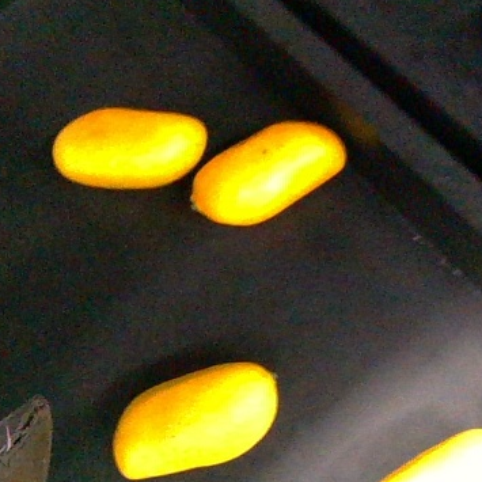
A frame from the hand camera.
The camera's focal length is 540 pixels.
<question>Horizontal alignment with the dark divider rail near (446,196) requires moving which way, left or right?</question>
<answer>Right</answer>
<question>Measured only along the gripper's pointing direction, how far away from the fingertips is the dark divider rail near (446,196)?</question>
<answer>259mm</answer>
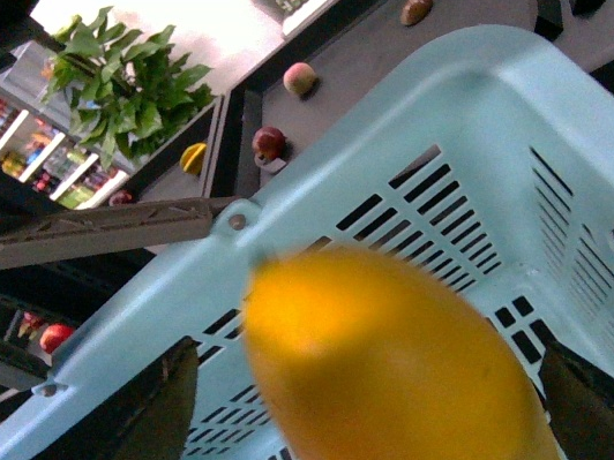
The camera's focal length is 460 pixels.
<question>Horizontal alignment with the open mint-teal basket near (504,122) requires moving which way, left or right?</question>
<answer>Right</answer>
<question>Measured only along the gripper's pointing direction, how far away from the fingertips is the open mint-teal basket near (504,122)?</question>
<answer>97mm</answer>
